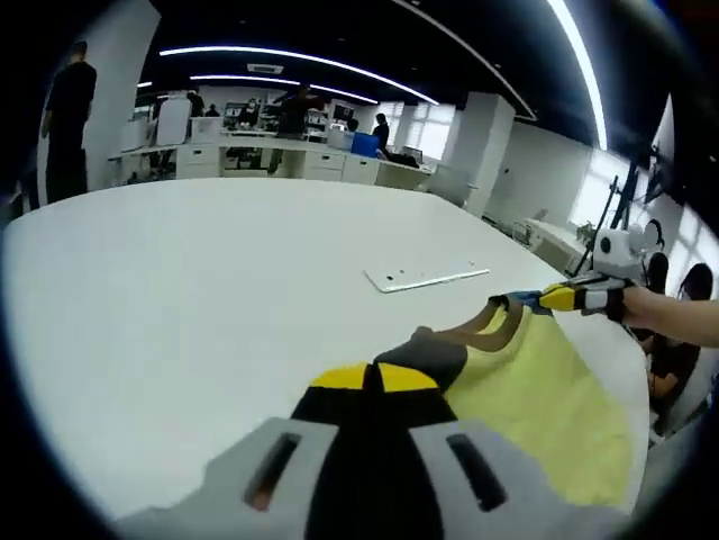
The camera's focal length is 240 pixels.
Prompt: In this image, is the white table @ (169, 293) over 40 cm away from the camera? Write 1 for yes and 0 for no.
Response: 0

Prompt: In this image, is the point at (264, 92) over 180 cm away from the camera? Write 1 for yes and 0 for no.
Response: 1

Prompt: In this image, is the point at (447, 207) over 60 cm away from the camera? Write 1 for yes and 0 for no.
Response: 1

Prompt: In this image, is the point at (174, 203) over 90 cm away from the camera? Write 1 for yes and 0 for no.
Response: 0

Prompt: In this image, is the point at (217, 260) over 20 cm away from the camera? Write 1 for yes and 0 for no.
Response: 1

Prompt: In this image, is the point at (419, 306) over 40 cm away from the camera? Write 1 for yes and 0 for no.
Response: 0

